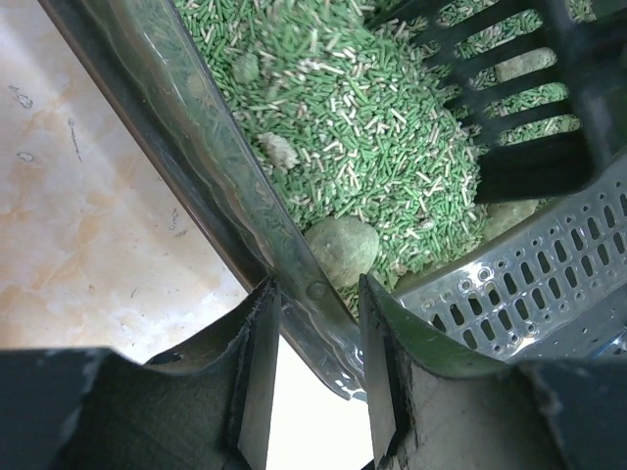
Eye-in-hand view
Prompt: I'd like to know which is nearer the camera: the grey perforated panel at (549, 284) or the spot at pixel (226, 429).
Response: the spot at pixel (226, 429)

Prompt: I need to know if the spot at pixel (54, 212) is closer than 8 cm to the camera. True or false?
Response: false

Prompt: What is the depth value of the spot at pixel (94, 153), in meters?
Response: ~0.178 m

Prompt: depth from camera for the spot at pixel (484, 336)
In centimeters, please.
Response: ~18.1 cm

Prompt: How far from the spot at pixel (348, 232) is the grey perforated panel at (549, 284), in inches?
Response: ~4.0 in

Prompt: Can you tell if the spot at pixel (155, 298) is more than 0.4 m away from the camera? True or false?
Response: false

